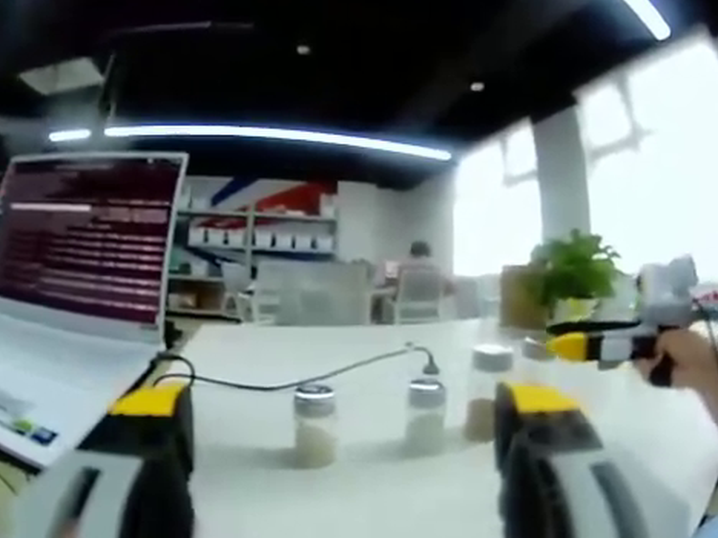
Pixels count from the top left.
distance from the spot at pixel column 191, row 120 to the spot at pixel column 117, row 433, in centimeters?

About 413 cm.

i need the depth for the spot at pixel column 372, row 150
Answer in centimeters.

About 466 cm.

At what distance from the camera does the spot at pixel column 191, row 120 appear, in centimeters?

About 321 cm.

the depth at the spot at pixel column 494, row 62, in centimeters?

About 219 cm.

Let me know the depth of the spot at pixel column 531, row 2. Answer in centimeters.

About 138 cm.

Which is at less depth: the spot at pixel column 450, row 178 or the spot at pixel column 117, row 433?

The spot at pixel column 117, row 433.

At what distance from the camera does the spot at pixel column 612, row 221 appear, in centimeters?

About 205 cm.

